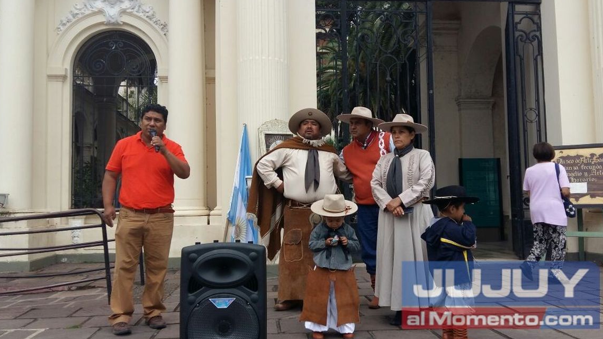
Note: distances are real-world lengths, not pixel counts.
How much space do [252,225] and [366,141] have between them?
2.19 m

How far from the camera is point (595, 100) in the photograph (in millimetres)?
7908

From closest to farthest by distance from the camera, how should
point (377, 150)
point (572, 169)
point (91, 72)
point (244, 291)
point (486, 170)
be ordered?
point (244, 291) < point (377, 150) < point (572, 169) < point (91, 72) < point (486, 170)

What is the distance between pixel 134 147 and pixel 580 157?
6257mm

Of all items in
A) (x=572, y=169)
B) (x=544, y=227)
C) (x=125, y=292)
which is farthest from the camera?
(x=572, y=169)

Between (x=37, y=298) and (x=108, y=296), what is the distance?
1097 mm

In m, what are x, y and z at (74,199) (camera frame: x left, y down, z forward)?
(3.73, 0.50, 8.69)

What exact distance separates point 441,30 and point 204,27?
6.51 metres

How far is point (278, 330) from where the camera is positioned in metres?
4.28

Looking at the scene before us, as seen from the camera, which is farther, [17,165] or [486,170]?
[486,170]

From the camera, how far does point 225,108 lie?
756 centimetres

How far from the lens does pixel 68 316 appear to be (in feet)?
16.0

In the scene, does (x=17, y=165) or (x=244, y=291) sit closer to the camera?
(x=244, y=291)

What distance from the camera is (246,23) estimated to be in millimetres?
7184

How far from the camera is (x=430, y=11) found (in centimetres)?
824

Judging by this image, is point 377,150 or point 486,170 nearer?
point 377,150

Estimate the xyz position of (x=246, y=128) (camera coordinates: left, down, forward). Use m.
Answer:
(0.73, -0.54, 6.95)

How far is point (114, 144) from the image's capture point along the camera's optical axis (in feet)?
29.1

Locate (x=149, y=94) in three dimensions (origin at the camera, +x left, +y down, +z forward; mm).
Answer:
(2560, -1266, 8902)

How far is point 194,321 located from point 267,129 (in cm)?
391

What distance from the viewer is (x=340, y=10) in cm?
807

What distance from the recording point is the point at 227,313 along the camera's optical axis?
325 centimetres

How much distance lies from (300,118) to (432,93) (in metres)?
3.83
